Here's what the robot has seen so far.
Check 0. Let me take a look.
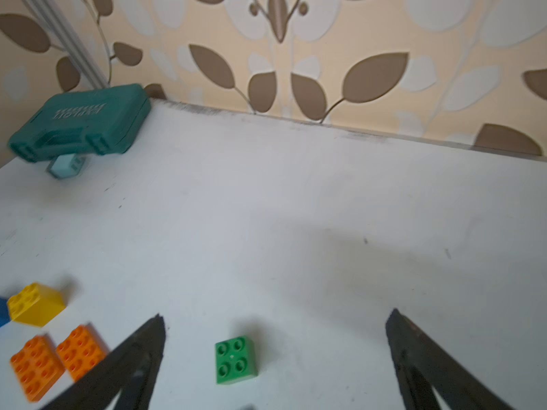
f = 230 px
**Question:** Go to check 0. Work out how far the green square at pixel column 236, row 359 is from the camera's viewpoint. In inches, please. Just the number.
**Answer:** 9.4

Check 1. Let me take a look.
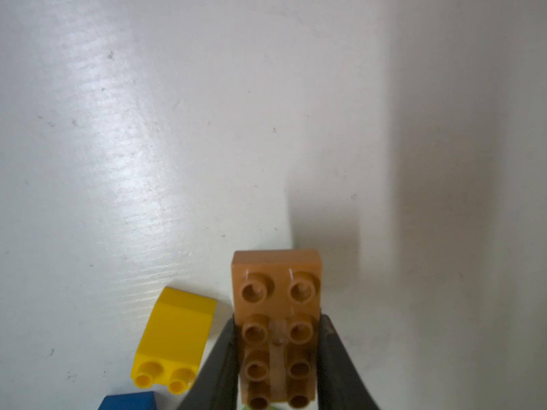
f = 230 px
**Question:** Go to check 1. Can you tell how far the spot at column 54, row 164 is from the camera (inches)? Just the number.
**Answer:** 4.3

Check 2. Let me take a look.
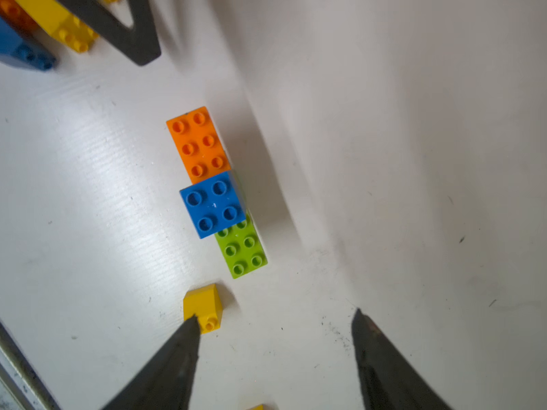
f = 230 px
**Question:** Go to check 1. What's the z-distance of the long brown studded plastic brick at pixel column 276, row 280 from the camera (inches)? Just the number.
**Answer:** 3.3

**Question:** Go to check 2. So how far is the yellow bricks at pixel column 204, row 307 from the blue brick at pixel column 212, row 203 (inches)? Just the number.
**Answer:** 5.2

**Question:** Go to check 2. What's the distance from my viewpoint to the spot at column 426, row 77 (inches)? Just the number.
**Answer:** 10.3

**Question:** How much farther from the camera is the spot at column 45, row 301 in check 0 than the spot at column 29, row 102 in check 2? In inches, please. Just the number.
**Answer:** 3.8

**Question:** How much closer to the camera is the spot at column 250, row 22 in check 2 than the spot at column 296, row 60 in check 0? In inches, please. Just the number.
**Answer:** 7.5

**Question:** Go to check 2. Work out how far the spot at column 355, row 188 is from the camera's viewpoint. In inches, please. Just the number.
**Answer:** 10.5

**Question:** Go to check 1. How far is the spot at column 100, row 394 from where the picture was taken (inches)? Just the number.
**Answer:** 6.2

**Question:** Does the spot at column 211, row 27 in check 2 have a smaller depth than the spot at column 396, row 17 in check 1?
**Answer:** No

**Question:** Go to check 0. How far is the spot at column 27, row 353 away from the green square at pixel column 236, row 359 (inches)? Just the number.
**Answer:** 10.7

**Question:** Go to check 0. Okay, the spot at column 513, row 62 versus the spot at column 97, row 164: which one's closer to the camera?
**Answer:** spot at column 513, row 62

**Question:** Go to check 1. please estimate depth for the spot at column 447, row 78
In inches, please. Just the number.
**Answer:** 4.7

